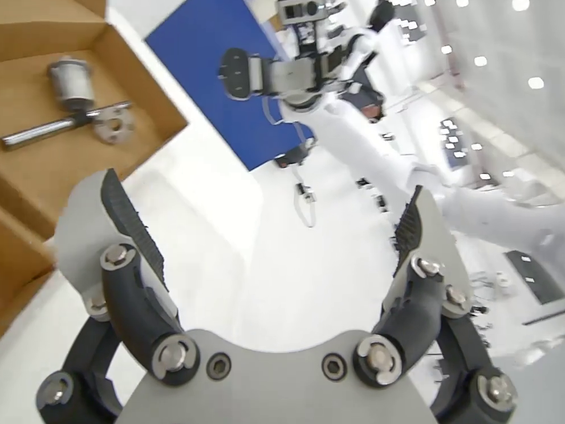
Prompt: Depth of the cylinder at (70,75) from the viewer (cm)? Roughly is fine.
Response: Approximately 36 centimeters.

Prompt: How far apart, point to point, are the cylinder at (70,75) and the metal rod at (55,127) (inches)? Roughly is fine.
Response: Approximately 3 inches.

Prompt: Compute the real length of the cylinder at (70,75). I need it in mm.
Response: Approximately 71 millimeters.

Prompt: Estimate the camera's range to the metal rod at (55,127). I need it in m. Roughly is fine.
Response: Approximately 0.33 meters.

